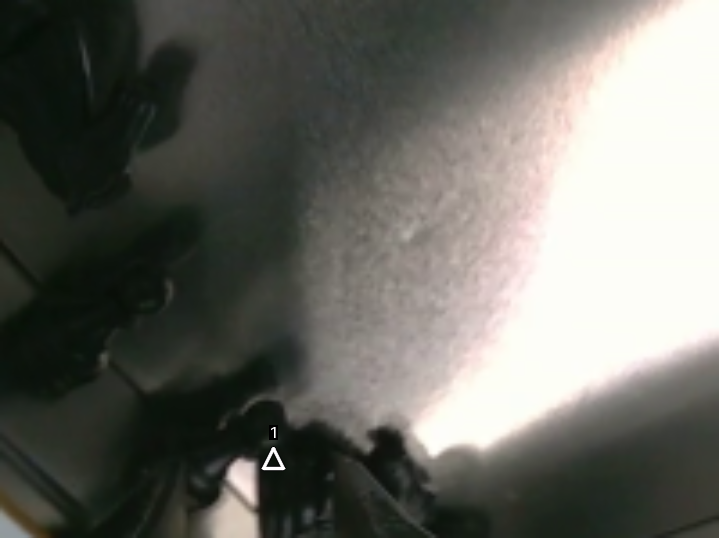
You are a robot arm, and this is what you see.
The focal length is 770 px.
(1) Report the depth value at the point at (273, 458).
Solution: Approximately 17.2 centimeters.
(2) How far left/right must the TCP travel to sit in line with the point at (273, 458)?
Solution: Right 0.3 centimeters.
